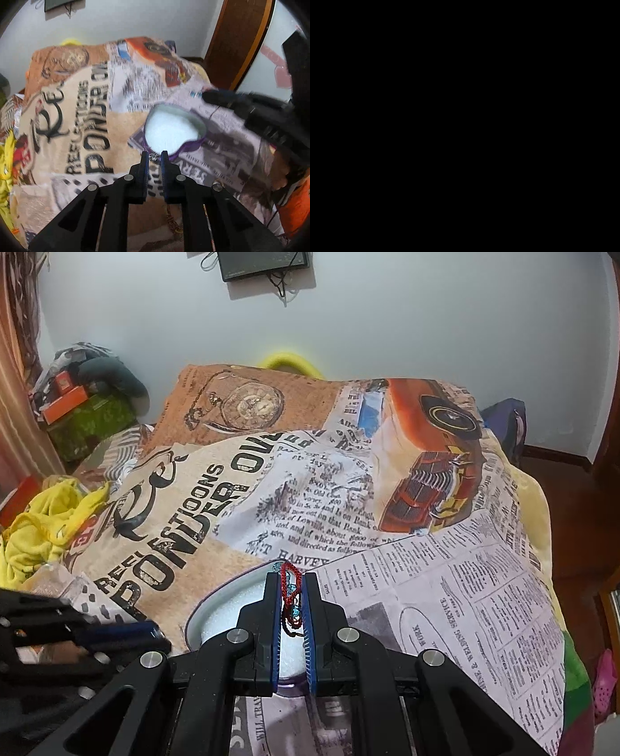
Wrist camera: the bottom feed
Report the depth value at the tin at (205, 621).
approx. 17.7 cm
Which is closer to where the photo was taken from, point (337, 692) or point (448, 572)?
point (337, 692)
Tell me the distance from the viewpoint to point (349, 667).
approx. 6.9 cm
What's the camera's distance to point (447, 366)?
approx. 112.0 cm
Which is the far one, point (176, 543) or point (463, 327)?
point (463, 327)
Could you tell me how far apart the tin at (205, 621) and point (448, 572) really are?
approx. 20.0 cm
Give an estimate of the distance between point (447, 366) and point (349, 667).
approx. 144.5 cm
Judging from the image, how far is point (176, 543) from point (104, 422)?
approx. 153.8 cm
